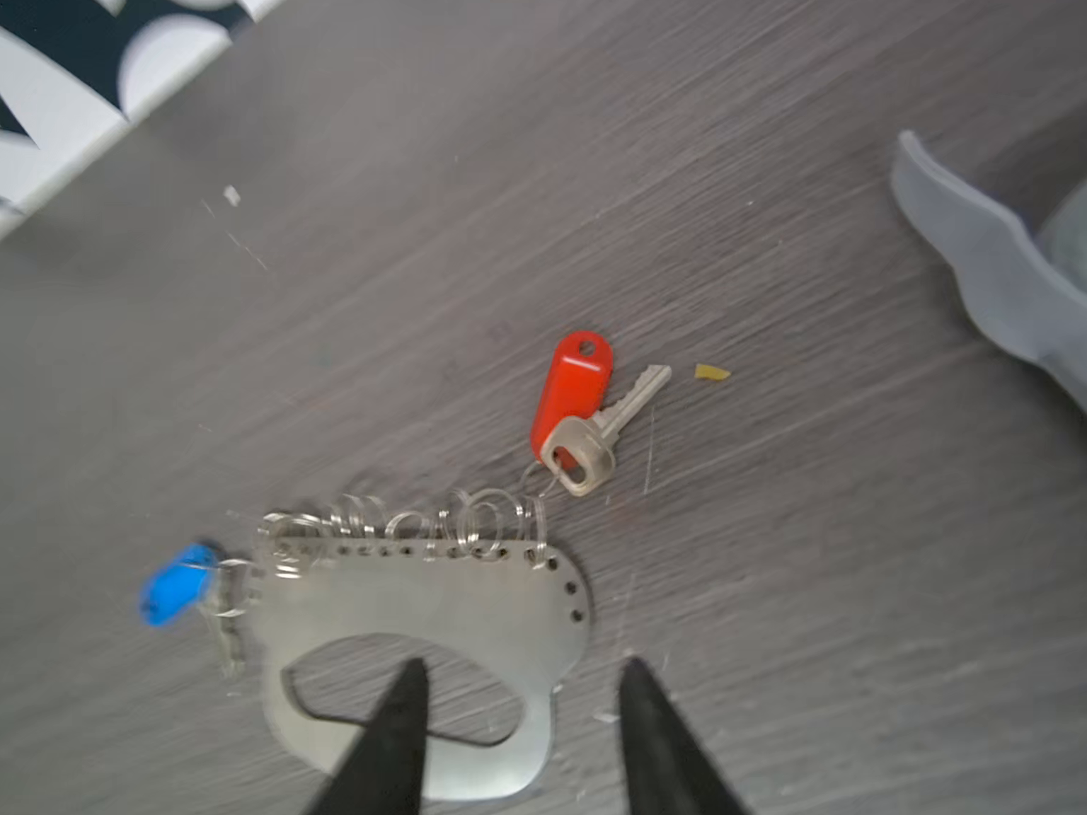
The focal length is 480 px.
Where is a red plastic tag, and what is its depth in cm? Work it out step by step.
Location: (583, 356)
Edge pixels: (543, 389), (599, 406)
Apparent size = √((599 - 543)² + (406 - 389)²) = 59 px
Real size ≈ 2.1 cm
Depth = focal length · real size / apparent size = 480 · 2.1 / 59 = 17.1 cm
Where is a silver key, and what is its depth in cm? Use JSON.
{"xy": [588, 438], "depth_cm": 16.8}
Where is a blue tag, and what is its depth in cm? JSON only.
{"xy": [177, 586], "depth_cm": 22.3}
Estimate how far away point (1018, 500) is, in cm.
12.8
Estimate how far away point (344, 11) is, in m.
0.264
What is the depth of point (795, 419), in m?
0.150
